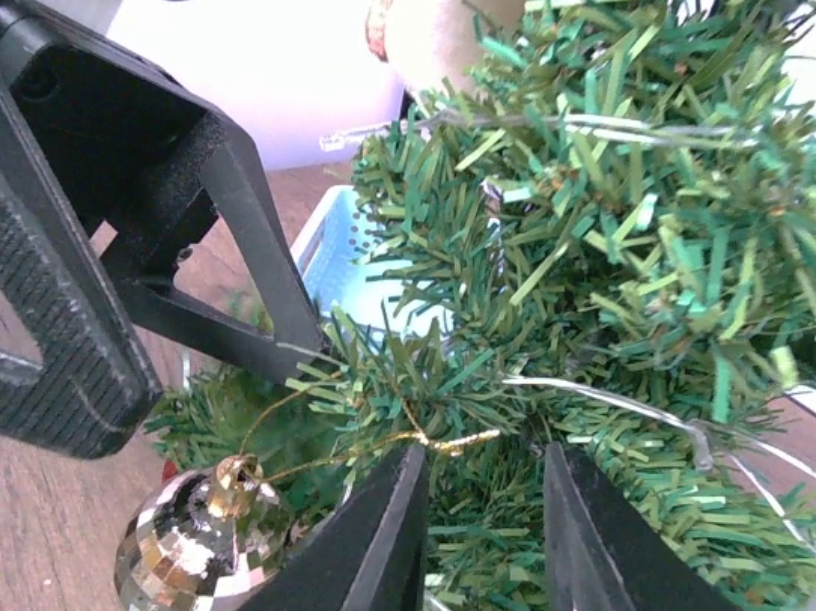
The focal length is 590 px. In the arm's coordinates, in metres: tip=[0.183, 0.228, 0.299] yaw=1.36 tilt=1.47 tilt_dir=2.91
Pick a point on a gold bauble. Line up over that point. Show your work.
Gold bauble: pixel (202, 544)
Where the gripper would land: (445, 593)
Offset right in the picture ≈ -0.051 m
Offset up in the picture ≈ 0.014 m
Picture right, in the arm's axes = (cos(yaw), sin(yaw)) = (cos(1.36), sin(1.36)) = (0.209, 0.978)
Picture up, in the arm's axes = (-sin(yaw), cos(yaw)) = (-0.978, 0.209)
Move = offset right · picture right + offset up · picture up = -0.051 · (0.209, 0.978) + 0.014 · (-0.978, 0.209) = (-0.024, -0.047) m
Goal = tip + move = (0.183, 0.228) + (-0.024, -0.047) = (0.159, 0.181) m
Distance to move = √((-0.024)² + (-0.047)²) = 0.053 m
Lined up before moving (within 0.02 m)? 0.053 ≥ 0.02, so no
